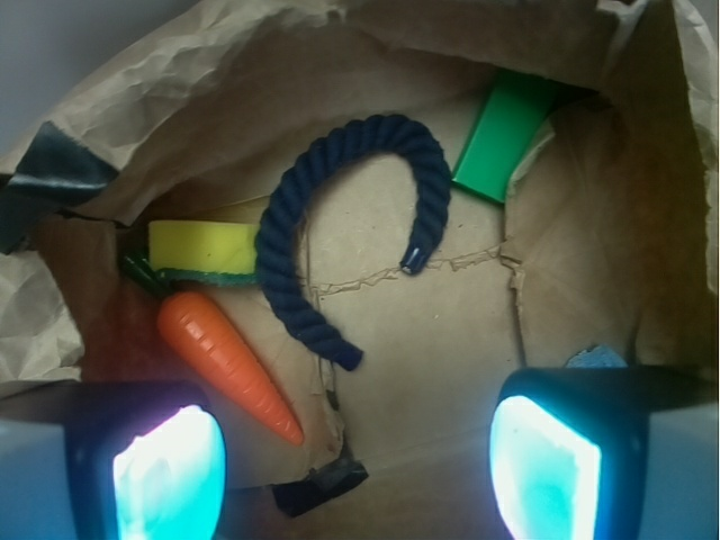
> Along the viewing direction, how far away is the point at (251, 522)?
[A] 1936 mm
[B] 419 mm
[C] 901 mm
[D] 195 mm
D
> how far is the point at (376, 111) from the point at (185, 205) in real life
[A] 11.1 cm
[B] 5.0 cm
A
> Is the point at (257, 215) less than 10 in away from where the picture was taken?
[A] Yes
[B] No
A
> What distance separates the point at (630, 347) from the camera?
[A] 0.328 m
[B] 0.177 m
B
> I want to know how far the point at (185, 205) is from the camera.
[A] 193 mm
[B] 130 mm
A
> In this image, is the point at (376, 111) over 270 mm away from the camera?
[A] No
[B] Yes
A
